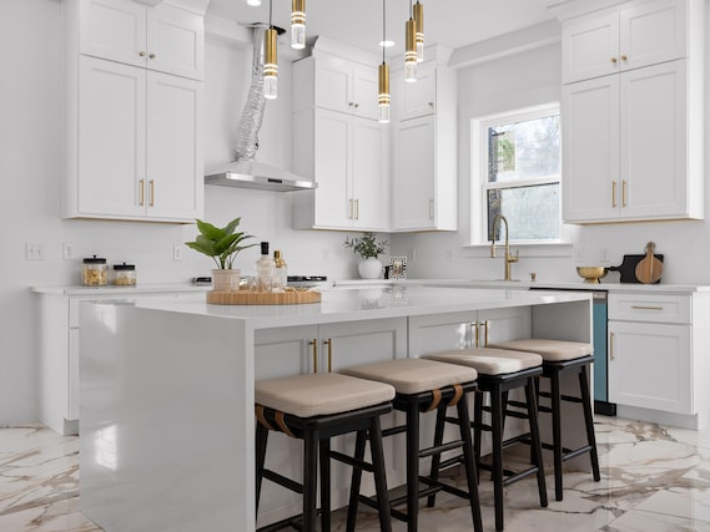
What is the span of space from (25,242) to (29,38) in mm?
1313

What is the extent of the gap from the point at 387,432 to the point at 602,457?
1.52m

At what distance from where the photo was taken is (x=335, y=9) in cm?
470

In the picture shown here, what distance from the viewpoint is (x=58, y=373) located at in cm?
382

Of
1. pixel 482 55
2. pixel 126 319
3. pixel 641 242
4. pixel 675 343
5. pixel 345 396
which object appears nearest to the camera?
pixel 345 396

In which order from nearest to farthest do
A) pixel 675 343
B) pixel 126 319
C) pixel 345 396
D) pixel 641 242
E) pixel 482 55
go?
pixel 345 396
pixel 126 319
pixel 675 343
pixel 641 242
pixel 482 55

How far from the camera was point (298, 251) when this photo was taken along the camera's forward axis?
5.57 meters

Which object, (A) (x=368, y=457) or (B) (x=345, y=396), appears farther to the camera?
(A) (x=368, y=457)

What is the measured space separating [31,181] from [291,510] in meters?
2.95

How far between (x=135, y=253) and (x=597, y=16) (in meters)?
3.64

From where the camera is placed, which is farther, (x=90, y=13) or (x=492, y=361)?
(x=90, y=13)

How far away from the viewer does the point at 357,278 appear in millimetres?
5978

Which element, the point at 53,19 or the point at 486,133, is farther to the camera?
the point at 486,133

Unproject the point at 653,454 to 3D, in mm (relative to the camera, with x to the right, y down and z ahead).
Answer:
(1574, 994, 3324)

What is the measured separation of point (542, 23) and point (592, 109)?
0.95m

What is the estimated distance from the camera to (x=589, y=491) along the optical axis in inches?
111

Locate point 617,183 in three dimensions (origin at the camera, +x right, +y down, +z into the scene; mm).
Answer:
(1794, -564, 4317)

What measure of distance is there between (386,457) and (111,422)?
108 cm

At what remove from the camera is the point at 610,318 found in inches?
161

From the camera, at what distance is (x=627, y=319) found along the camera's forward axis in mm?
4017

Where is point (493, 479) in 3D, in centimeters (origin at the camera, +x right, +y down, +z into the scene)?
(54, 83, 246)

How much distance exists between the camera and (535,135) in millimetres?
5304

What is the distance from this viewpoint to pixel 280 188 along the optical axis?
527cm
